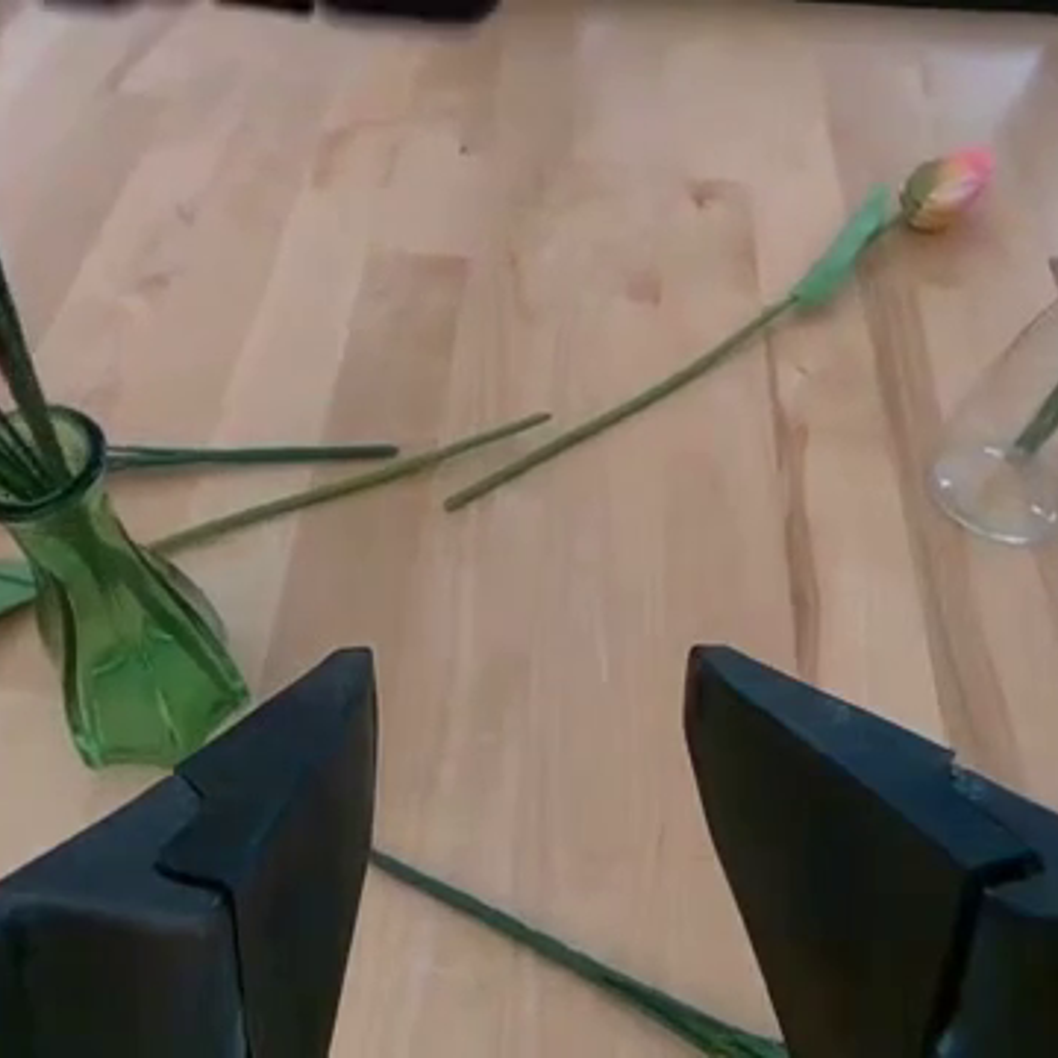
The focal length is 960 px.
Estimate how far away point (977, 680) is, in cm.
33.2
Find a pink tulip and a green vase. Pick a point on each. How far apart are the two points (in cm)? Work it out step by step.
Pink tulip: pixel (944, 186), depth ~ 46.5 cm
Green vase: pixel (154, 689), depth ~ 30.8 cm
Gap across the image ~ 40.7 cm
Depth gap = 46.5 - 30.8 = 15.7 cm
Straight-line distance = sqrt(gap across the image**2 + depth gap**2) = sqrt(40.7**2 + 15.7**2) = 43.6 cm
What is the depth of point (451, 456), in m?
0.394
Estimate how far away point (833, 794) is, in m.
0.073
